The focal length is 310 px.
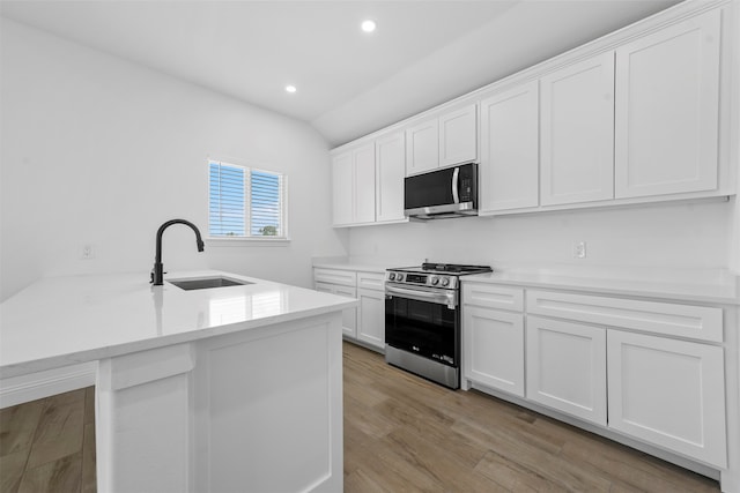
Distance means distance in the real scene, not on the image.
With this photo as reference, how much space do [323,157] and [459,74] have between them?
2.12 metres

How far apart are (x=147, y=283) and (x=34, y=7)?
7.18ft

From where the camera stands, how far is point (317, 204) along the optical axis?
425 cm

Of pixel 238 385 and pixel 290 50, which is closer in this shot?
pixel 238 385

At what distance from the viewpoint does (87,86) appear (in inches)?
103

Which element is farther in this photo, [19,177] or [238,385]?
[19,177]

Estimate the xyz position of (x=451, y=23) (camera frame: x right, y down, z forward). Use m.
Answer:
(0.62, -1.70, 2.36)

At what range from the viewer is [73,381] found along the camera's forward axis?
2.47 meters

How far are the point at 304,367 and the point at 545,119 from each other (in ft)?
7.96

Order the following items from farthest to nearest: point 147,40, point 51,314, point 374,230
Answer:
point 374,230 > point 147,40 > point 51,314

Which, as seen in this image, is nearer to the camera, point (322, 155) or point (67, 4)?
point (67, 4)

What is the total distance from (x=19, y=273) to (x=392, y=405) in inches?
117

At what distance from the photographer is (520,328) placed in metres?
2.17

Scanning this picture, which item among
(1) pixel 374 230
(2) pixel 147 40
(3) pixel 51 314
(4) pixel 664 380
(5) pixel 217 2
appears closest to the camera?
(3) pixel 51 314

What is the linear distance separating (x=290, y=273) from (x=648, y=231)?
346 centimetres

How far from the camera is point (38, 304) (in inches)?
49.9

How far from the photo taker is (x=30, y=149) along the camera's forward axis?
7.82 ft

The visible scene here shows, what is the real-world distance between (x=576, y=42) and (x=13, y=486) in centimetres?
428

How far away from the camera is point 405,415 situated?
2.14 meters

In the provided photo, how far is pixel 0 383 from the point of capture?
2.18 m

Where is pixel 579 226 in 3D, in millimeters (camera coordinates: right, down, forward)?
(1661, -156, 2461)

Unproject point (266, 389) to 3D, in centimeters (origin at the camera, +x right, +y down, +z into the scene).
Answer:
(-39, 54, 117)

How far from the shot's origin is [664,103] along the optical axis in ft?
6.17
